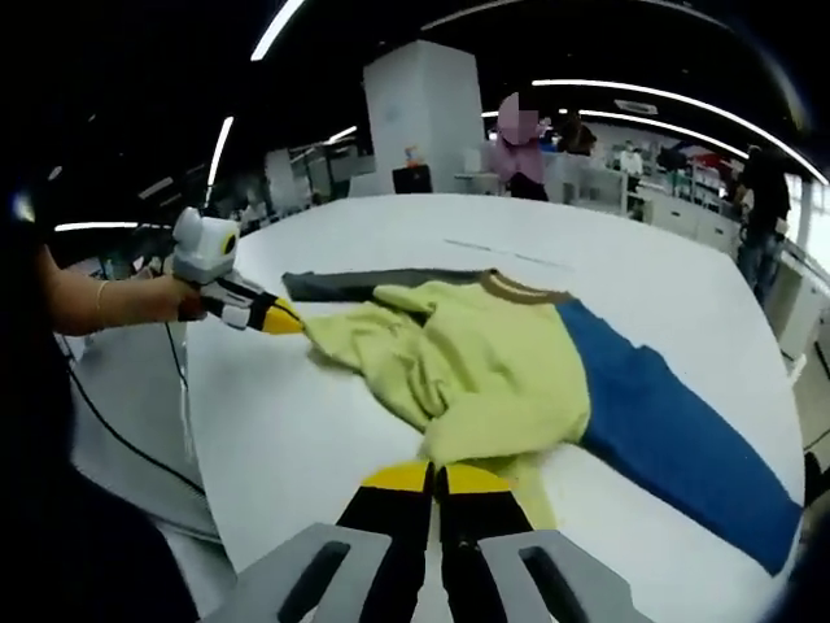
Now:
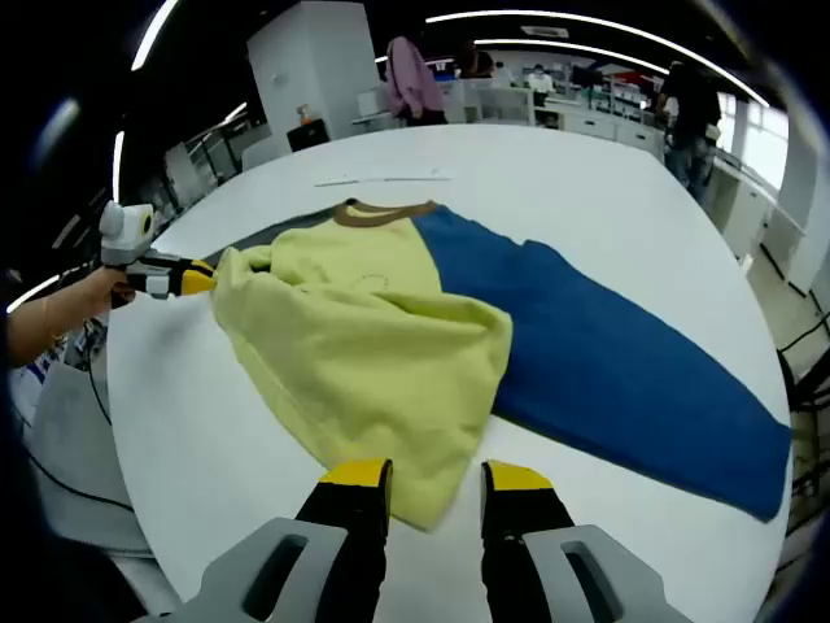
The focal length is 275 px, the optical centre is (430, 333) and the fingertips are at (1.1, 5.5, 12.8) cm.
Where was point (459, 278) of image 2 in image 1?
[596, 369]
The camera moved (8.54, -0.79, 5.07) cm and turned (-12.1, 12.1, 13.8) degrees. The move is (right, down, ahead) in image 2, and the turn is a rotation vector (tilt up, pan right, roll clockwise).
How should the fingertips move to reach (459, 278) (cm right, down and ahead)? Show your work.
In image 1: (596, 369)
Lens distortion: too large to triangulate
Depth ≈ 21.1 cm
Right of the camera = (x − centre x) × depth / focal length = (459 − 430) × 21.1 / 275 = 2.2 cm
Down from the camera = (y − centre y) × depth / focal length = (278 − 333) × 21.1 / 275 = -4.2 cm
From the fingertips = (right, down, depth) − fingertips = (2.2, -4.2, 21.1) − (1.1, 5.5, 12.8) = (1.1, -9.7, 8.3) cm
Between the fingers? no
